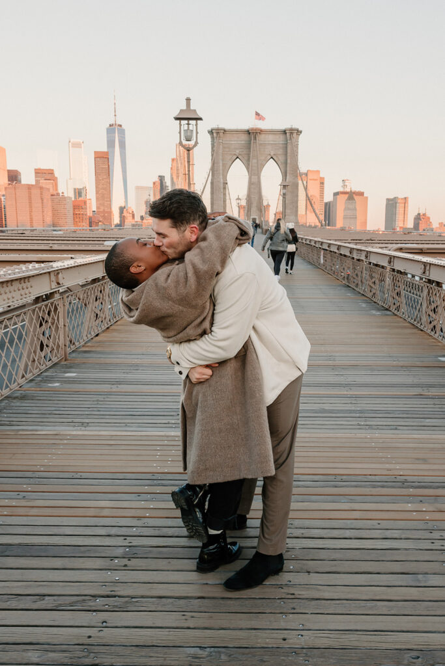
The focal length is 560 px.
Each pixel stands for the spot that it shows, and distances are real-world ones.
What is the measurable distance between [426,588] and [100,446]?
6.48 feet

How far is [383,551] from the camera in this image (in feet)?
7.37

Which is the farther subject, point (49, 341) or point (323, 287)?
point (323, 287)

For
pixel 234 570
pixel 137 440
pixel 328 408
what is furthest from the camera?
pixel 328 408

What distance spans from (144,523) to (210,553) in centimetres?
47

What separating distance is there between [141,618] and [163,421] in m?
1.94

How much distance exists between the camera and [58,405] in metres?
4.12

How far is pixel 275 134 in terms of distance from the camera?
189ft

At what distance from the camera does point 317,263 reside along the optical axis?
17.4 m

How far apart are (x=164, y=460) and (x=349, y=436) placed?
1.18m

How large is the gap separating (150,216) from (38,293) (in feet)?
13.2

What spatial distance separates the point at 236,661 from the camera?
169cm

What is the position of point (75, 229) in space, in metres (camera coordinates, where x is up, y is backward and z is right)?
(5.62, -30.19, -7.93)

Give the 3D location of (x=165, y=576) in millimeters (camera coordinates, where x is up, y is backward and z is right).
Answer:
(-914, -2090, -215)

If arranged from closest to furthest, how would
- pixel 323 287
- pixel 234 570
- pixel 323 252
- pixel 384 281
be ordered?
1. pixel 234 570
2. pixel 384 281
3. pixel 323 287
4. pixel 323 252

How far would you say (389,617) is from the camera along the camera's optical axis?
1.87 meters

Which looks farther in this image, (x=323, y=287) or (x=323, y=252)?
(x=323, y=252)

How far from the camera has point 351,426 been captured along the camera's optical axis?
12.1 ft

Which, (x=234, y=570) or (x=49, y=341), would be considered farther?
(x=49, y=341)

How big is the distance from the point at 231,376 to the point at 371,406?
97.8 inches

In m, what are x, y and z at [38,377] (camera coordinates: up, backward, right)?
(-0.39, -4.84, -1.60)

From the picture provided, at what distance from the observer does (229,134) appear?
191 feet

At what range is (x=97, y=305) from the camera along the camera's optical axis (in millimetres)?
7176
